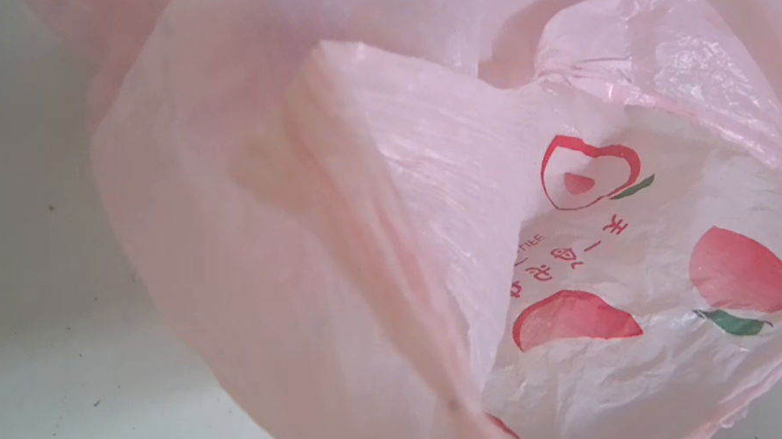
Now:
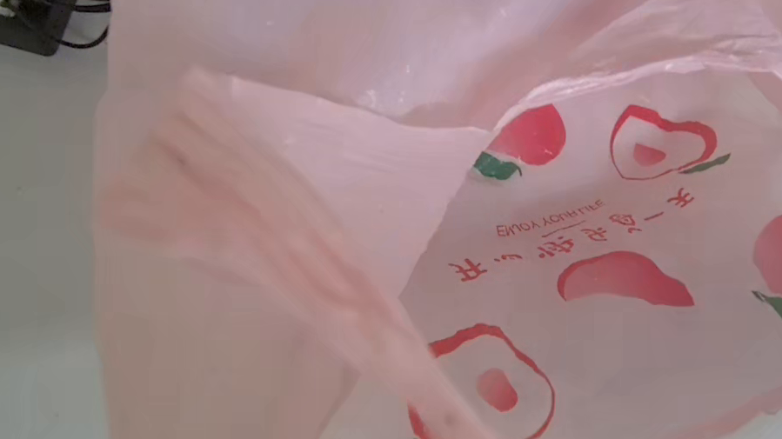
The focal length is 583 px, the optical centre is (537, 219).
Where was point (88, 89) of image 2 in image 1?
out of view
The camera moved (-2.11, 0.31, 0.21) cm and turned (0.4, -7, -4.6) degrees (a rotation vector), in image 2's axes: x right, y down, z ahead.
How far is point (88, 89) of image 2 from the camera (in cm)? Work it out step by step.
In image 1: out of view, so can't triangulate
Depth by eye ~ 24.3 cm
